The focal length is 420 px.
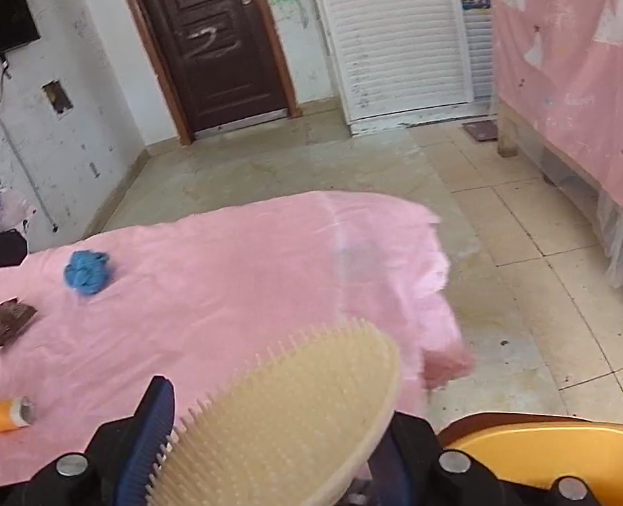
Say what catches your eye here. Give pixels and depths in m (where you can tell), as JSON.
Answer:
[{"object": "cream round bristle brush", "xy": [279, 442], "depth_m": 0.085}, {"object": "brown door", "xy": [204, 13], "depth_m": 2.454}, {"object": "yellow chair", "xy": [602, 483]}, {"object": "brown wrapper", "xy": [7, 322], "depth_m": 0.250}]

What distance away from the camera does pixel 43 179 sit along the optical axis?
1673 mm

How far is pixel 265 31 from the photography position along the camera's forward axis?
255.3 cm

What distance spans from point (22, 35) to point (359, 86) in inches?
71.26

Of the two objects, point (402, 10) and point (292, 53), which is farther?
point (292, 53)

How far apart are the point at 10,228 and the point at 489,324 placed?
117.9cm

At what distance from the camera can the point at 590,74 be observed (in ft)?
3.41

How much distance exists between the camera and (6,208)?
0.581 feet

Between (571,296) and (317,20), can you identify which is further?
(317,20)

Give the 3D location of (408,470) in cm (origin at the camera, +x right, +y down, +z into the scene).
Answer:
(2.1, 4.3, 7.5)

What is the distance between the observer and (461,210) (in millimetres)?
1581

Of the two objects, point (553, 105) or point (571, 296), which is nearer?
point (571, 296)

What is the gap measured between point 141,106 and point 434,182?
84.36 inches

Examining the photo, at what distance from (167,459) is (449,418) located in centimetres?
97.4

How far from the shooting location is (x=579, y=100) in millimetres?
1127

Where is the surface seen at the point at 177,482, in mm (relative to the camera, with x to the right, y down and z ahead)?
(-30, 53, 83)

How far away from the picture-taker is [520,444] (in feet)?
0.81

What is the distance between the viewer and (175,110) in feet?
9.08
